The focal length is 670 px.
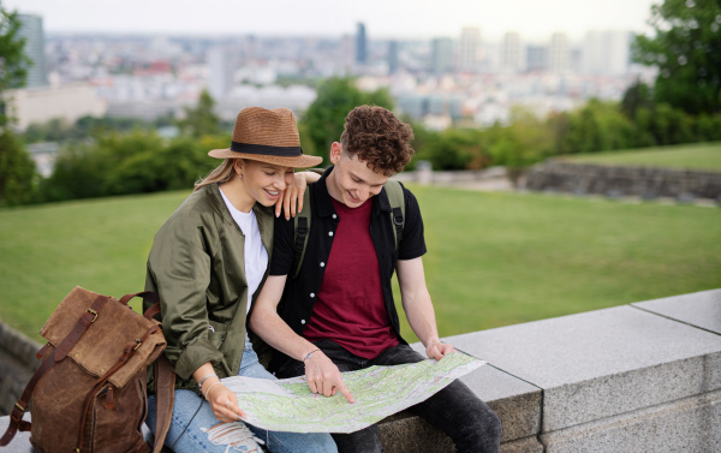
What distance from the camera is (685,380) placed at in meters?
3.04

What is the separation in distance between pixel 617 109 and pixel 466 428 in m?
60.4

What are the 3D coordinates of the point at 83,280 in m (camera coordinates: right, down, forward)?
(-3.83, 0.75, 9.27)

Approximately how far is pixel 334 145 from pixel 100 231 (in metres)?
12.1

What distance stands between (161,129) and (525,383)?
230 ft

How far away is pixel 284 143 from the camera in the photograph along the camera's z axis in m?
2.35

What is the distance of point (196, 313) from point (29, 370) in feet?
15.3

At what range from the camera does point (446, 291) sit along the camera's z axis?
8.39 metres

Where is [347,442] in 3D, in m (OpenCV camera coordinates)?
(-0.04, 0.72, 2.23)

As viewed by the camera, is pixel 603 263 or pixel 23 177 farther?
pixel 23 177

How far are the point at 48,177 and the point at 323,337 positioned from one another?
46887mm

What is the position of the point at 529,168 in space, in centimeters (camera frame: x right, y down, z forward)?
(850, -290, 3372)

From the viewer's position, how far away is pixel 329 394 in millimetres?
2279

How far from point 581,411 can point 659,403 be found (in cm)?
46

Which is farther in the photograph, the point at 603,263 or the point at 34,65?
the point at 34,65

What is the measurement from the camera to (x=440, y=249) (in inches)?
437

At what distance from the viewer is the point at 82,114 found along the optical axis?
70688 mm

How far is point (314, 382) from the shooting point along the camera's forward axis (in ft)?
7.45

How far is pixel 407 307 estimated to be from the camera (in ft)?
8.98

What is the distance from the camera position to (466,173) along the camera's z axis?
3381 centimetres

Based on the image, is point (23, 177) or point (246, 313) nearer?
point (246, 313)

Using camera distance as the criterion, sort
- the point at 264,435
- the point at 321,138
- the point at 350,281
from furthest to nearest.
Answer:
the point at 321,138
the point at 350,281
the point at 264,435

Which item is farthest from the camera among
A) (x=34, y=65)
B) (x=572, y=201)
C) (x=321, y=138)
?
(x=321, y=138)
